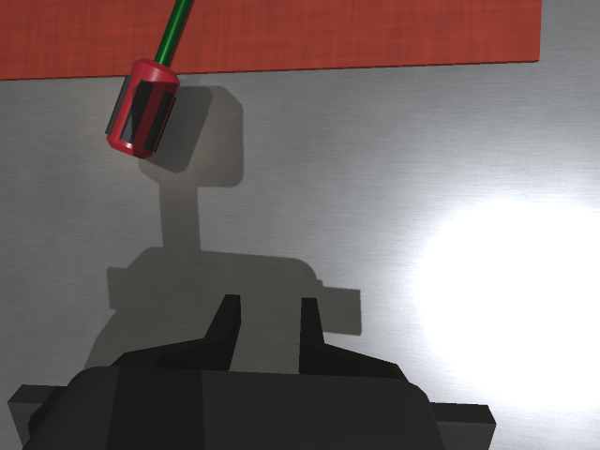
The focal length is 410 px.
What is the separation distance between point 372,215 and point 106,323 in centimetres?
14.6

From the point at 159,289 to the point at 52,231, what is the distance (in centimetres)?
6.9

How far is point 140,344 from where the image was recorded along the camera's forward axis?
208 millimetres

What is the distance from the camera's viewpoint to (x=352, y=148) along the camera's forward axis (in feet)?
0.616

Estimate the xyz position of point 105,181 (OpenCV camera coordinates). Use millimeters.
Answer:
(-101, -23, 214)

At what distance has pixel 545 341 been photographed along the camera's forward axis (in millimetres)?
170

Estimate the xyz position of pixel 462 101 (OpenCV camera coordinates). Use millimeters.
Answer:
(70, -53, 178)

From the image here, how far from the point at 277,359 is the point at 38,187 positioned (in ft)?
0.515

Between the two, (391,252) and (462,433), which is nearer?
(462,433)

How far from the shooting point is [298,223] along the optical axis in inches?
7.57

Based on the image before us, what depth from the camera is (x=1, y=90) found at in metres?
0.229

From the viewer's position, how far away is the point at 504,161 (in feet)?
0.572

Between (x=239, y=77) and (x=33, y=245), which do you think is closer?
(x=239, y=77)

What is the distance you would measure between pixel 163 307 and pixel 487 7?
0.201 m

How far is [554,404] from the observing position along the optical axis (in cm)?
16.9

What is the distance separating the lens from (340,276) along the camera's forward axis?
18.8 centimetres

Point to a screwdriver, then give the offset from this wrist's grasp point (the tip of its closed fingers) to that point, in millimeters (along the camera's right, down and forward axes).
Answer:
(147, 96), offset (-58, -86, 48)

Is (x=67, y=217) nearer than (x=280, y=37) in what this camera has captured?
No
